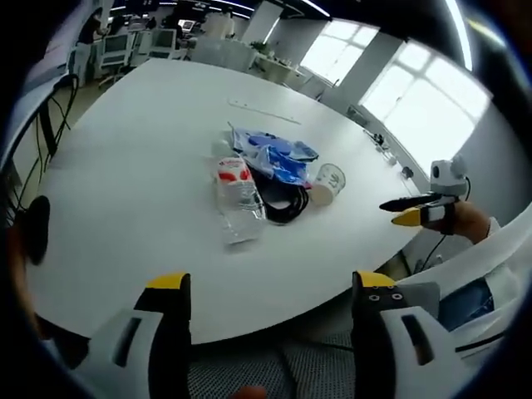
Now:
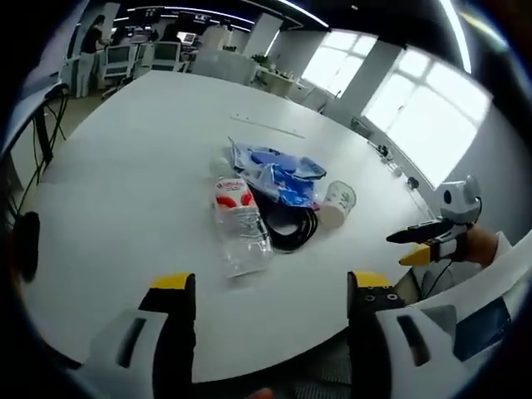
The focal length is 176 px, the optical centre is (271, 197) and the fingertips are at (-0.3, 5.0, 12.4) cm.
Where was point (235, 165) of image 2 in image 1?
[234, 147]
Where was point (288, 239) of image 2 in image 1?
[282, 213]
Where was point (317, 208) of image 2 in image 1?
[308, 187]
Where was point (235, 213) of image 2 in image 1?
[235, 186]
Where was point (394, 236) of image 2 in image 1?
[385, 204]
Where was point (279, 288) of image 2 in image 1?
[273, 255]
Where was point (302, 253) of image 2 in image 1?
[294, 225]
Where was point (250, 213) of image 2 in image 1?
[248, 186]
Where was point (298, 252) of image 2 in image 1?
[290, 224]
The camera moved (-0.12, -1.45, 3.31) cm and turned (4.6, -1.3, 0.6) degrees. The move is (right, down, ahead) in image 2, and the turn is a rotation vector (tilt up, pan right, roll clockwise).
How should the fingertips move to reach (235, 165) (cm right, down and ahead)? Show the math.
In image 1: (234, 147)
Lens distortion: small
Without the rotation = (234, 147) rotated by (-4.6, 1.3, -0.6) degrees = (238, 163)
Parallax in x = 238 − 235 = 3 px, too small to triangulate
Depth ≈ 30.4 cm
Right of the camera = (x − centre x) × depth ÷ focal length = (235 − 271) × 30.4 ÷ 176 = -6.2 cm
Down from the camera = (y − centre y) × depth ÷ focal length = (165 − 197) × 30.4 ÷ 176 = -5.5 cm
From the fingertips = (right, down, depth) − fingertips = (-6.2, -5.5, 30.4) − (-0.3, 5.0, 12.4) = (-5.9, -10.5, 18.0) cm
Between the fingers? no
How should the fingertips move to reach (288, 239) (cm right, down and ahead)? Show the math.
In image 1: (282, 213)
Lens distortion: too large to triangulate
Depth ≈ 25.9 cm
Right of the camera ≈ 2.6 cm
Down from the camera ≈ 6.4 cm
From the fingertips = (right, down, depth) − fingertips = (2.6, 6.4, 25.9) − (-0.3, 5.0, 12.4) = (2.9, 1.4, 13.5) cm
Between the fingers? no
